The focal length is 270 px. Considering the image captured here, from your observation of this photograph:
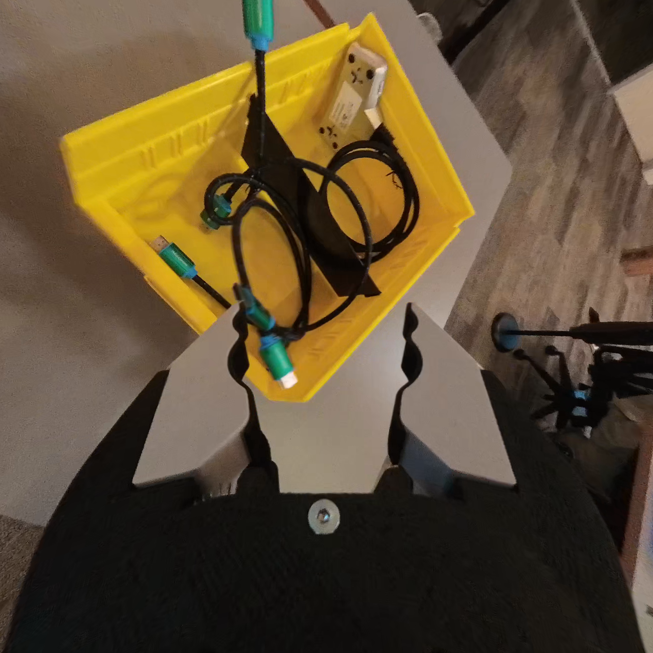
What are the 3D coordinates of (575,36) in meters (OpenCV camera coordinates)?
(2.102, -2.453, 2.315)

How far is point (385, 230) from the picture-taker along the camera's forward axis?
1.224 ft

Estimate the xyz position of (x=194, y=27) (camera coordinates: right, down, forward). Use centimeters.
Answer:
(-13.2, -30.0, 27.5)

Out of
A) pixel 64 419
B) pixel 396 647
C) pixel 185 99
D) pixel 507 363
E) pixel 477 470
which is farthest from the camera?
pixel 507 363

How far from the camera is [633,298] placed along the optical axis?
8.779 feet

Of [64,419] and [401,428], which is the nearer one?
[401,428]

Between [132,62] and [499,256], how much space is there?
193.3cm

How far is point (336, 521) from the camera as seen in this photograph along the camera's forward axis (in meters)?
0.05

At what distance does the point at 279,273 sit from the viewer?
0.30 meters

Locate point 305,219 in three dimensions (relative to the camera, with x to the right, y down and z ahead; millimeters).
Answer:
(-21, -109, 280)

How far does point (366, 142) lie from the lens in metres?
0.29

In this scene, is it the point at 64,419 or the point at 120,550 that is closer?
the point at 120,550

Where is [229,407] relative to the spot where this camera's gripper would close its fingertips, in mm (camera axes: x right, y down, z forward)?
(-27, 36, -77)

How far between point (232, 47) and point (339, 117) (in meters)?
0.13

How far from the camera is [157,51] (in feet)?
0.85

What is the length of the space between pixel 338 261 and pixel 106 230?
191 mm

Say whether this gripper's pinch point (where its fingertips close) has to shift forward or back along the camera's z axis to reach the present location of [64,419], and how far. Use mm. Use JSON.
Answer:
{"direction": "forward", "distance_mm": 65}

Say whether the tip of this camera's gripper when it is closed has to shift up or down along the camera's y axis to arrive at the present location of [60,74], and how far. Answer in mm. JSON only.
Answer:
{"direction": "up", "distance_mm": 195}

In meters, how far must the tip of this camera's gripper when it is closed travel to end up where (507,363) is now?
1.92

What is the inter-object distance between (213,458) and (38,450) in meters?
0.25

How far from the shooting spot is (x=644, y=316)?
2791mm

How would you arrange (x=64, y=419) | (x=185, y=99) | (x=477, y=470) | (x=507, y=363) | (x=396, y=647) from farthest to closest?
(x=507, y=363), (x=64, y=419), (x=185, y=99), (x=477, y=470), (x=396, y=647)

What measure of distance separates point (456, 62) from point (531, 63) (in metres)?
0.91

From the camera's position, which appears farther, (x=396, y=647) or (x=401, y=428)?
(x=401, y=428)

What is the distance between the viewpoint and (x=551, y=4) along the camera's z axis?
2139 millimetres

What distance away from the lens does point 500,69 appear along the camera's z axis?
5.854 feet

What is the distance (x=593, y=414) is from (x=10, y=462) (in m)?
2.01
